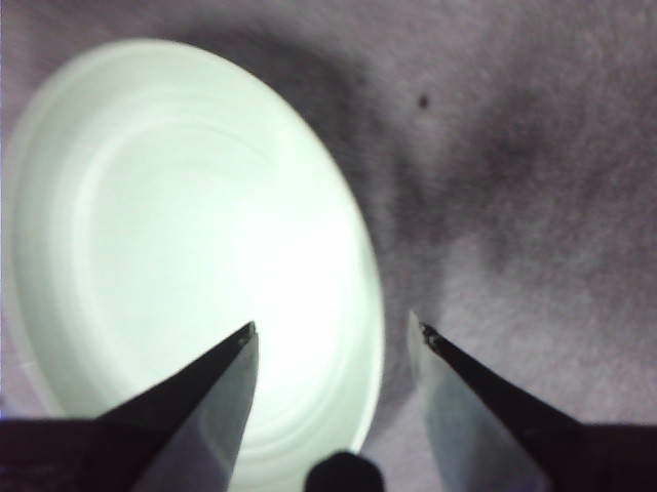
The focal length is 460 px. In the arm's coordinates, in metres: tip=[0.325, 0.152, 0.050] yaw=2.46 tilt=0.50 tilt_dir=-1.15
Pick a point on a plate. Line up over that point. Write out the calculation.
Plate: pixel (179, 210)
Spot straight below the gripper: (377, 305)
Error right in the picture ~ -0.097 m
Error up in the picture ~ 0.028 m
Picture right, in the arm's axes = (cos(yaw), sin(yaw)) = (cos(2.46), sin(2.46)) = (-0.777, 0.630)
Picture up, in the arm's axes = (-sin(yaw), cos(yaw)) = (-0.630, -0.777)
Move = error right * picture right + error up * picture up = -0.097 * (-0.777, 0.630) + 0.028 * (-0.630, -0.777) = (0.058, -0.083) m
New position = tip + move = (0.325, 0.152) + (0.058, -0.083) = (0.383, 0.069) m
Distance to move = sqrt(0.058**2 + (-0.083)**2) = 0.101 m
Lined up before moving (within 0.02 m)? 0.101 >= 0.02, so no
